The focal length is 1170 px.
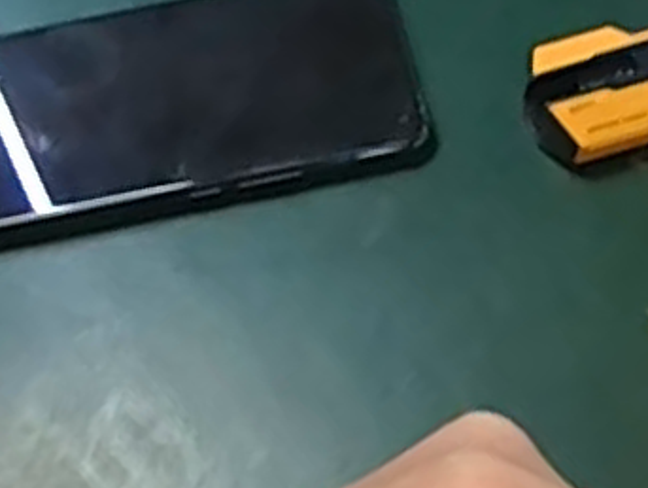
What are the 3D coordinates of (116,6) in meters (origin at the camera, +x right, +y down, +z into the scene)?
(-0.067, -0.076, 0.373)

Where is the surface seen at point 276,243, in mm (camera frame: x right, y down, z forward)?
(-14, 0, 336)

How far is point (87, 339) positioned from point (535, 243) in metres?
0.129

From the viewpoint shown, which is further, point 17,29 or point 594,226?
point 17,29

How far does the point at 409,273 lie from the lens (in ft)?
1.088

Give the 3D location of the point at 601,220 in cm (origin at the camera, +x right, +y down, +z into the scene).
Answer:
(8.0, -0.7, 33.6)

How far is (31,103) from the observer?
0.351 m

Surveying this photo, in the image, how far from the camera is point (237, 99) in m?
0.351

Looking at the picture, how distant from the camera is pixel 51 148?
0.344 m

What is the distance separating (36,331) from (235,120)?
84 mm

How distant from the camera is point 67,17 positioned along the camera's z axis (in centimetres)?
37.2

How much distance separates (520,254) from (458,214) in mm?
21

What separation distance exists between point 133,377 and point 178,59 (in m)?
0.102

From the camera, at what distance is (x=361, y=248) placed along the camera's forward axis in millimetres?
336

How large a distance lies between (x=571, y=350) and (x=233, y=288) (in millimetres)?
95

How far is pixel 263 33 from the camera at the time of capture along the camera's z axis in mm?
363

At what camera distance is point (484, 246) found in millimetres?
333

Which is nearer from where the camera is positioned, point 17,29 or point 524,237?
point 524,237

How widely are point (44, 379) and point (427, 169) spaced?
0.408 feet

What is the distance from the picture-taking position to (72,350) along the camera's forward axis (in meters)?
0.323

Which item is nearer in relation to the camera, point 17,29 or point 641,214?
point 641,214
